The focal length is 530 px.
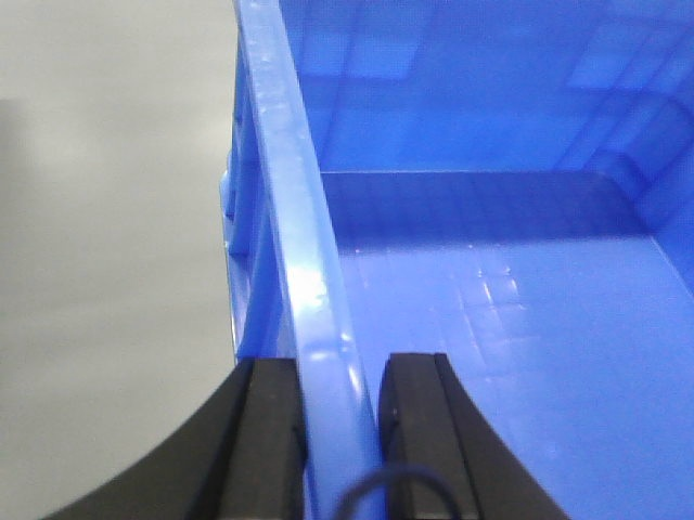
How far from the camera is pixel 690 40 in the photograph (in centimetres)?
32.3

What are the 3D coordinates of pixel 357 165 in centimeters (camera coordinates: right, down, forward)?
(1.5, -5.1, 38.3)

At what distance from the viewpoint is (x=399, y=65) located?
304 mm

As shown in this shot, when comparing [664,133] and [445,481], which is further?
[664,133]

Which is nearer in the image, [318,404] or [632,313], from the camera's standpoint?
[318,404]

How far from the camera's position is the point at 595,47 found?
0.32 metres

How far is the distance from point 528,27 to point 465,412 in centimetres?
26.0

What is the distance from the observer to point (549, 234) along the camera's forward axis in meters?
0.38

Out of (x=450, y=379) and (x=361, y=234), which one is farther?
(x=361, y=234)

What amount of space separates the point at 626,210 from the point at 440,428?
378mm

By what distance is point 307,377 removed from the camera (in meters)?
0.10

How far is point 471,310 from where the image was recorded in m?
0.33

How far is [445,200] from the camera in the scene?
372 millimetres

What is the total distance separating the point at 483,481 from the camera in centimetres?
7.3

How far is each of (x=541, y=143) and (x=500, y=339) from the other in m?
0.15

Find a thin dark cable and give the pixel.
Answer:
(406,472)

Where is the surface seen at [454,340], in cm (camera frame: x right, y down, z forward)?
(7.1, 6.3, 31.9)

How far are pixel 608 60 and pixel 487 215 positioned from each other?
12.4cm
